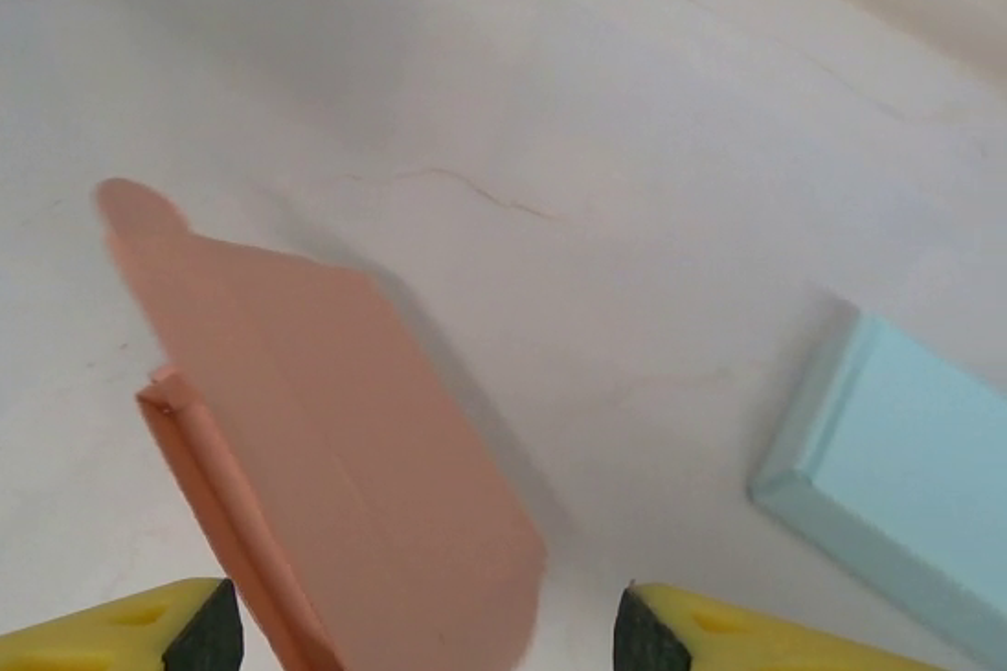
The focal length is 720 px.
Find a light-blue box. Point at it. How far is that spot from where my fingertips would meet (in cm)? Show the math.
Where the fingertips would meet: pixel (429, 616), depth ≈ 9.4 cm
Light-blue box: pixel (886, 467), depth ≈ 32.4 cm
Forward = object depth - fingertip depth = 32.4 - 9.4 = 23.0 cm
Right of the fingertips ≈ 21.0 cm
Down from the fingertips ≈ 1.6 cm
Total distance = √(forward² + right² + down²) = √(23.0² + 21.0² + 1.6²) = 31.2 cm
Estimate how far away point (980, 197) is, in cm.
44.7
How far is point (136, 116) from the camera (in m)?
0.39
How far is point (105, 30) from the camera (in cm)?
41.2
